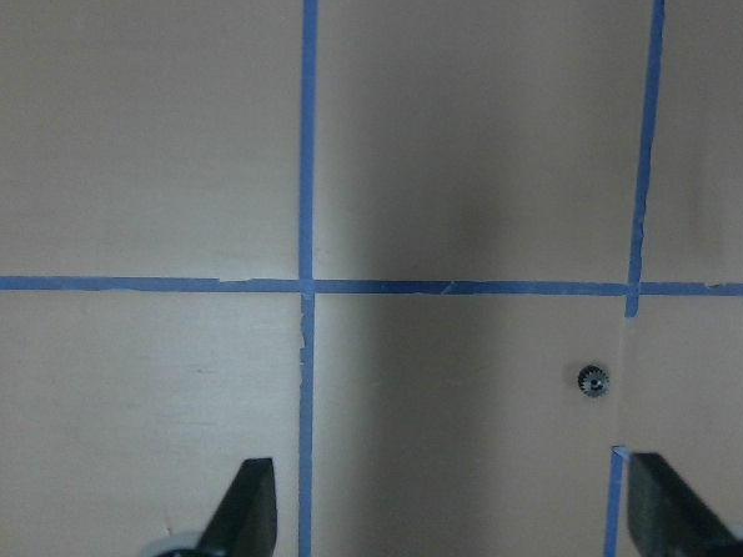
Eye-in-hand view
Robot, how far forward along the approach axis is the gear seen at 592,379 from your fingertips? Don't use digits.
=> two hundred sixty-eight millimetres
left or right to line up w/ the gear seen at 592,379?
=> right
